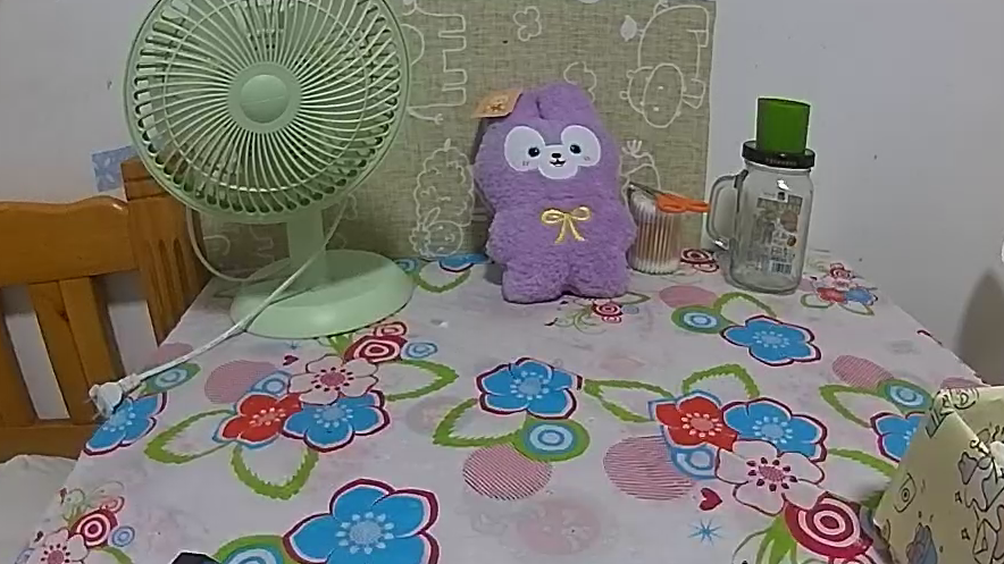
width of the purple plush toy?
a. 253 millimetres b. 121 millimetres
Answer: b
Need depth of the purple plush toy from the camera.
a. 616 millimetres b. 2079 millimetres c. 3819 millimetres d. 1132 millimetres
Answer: a
